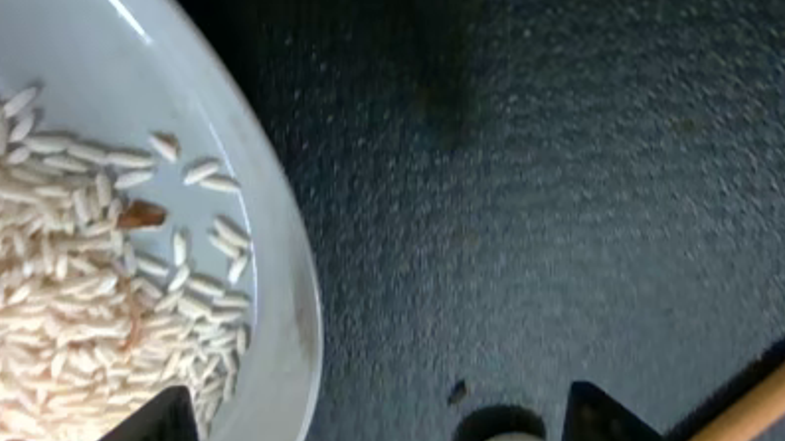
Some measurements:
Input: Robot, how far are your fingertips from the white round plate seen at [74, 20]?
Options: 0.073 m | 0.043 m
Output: 0.073 m
